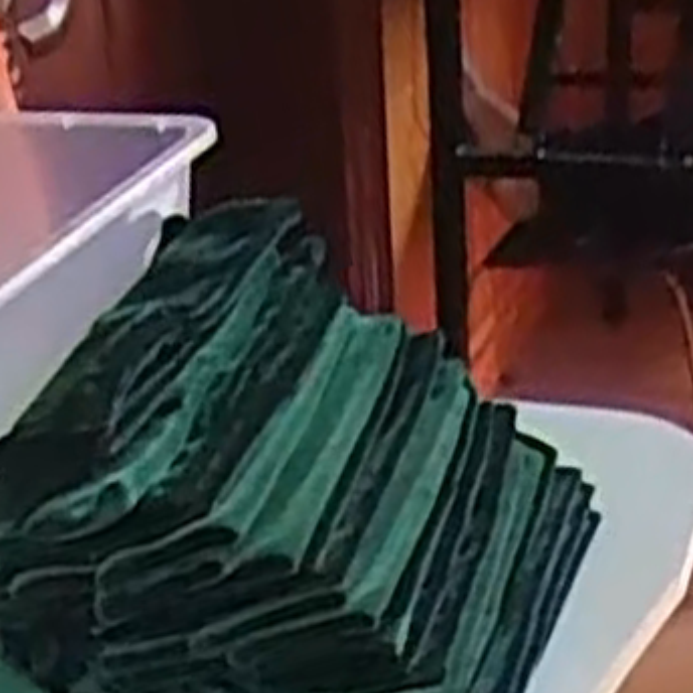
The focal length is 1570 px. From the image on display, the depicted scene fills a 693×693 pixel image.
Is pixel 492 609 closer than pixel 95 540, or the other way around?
pixel 95 540

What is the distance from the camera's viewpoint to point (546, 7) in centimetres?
167.1

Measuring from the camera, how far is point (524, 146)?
1.721 meters

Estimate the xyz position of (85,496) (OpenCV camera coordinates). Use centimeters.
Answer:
(-7.9, 4.5, 47.0)

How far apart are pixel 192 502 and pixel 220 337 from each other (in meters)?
0.091

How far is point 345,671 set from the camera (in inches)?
18.78

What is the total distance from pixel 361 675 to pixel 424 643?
24mm

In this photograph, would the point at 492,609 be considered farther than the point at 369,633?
Yes

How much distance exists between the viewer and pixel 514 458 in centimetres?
59.7

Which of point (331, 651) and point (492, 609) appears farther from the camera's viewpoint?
point (492, 609)

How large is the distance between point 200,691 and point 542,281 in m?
1.493

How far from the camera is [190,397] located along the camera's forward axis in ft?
1.709

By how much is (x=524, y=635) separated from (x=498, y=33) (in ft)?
4.062

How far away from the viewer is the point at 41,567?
1.594 feet

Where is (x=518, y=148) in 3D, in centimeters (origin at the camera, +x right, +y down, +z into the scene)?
(18.3, -21.0, 172.3)

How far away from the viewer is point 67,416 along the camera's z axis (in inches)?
18.83

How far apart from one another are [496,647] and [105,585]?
0.440 feet

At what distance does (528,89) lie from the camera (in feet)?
5.451

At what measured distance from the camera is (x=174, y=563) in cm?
46.7

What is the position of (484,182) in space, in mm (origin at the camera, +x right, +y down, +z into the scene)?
(149, -176, 1744)

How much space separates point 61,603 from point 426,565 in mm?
119
